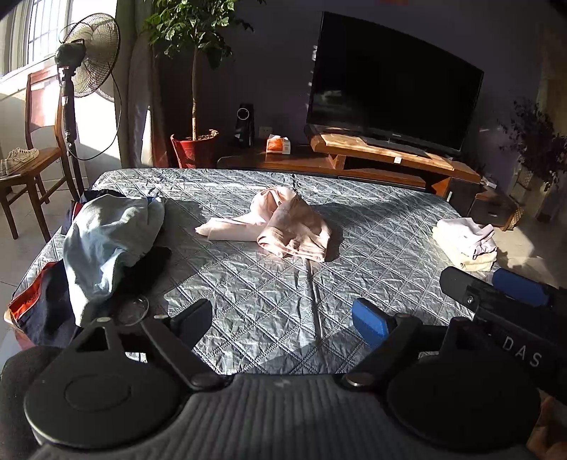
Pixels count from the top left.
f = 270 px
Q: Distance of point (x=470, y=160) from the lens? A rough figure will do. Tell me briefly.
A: Somewhere near 6 feet.
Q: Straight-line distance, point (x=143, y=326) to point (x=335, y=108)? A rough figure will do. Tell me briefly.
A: It comes to 5 feet.
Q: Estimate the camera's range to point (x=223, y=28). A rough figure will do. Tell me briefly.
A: That's 3 feet.
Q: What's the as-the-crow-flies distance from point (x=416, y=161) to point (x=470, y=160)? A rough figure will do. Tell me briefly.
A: About 3 feet, straight-line.
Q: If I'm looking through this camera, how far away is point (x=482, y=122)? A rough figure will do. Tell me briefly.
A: 5 feet or so.
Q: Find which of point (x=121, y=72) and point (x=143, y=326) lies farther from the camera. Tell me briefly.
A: Point (x=121, y=72) is deeper.
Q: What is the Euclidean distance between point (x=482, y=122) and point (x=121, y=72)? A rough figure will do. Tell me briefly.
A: Around 8 feet, point to point.
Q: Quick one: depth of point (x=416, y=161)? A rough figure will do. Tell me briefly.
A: Depth: 4 feet.
